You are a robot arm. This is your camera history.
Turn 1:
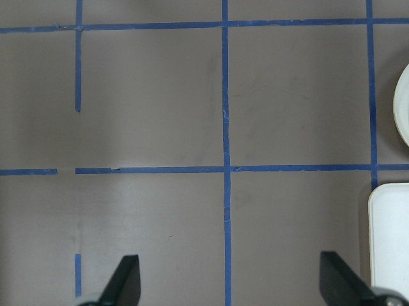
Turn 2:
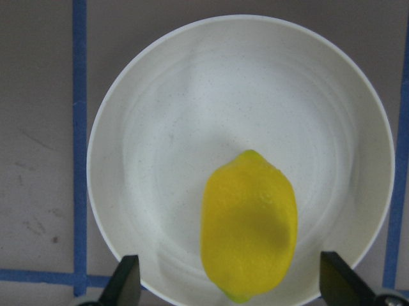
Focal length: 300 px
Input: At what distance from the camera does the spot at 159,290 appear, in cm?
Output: 19.9 centimeters.
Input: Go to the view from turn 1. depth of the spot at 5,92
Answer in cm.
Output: 49.0 centimeters.
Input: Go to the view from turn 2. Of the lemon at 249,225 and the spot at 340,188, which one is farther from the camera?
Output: The spot at 340,188.
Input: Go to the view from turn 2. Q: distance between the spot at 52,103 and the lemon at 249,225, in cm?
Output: 16.0 centimeters.
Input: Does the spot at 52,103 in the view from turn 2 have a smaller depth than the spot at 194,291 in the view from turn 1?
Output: Yes.
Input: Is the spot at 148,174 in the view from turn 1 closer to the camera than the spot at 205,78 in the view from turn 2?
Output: No.
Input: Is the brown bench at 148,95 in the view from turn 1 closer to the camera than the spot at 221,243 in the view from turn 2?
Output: No.
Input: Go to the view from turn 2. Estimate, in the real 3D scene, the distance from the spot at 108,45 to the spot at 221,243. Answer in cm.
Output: 15.2 centimeters.
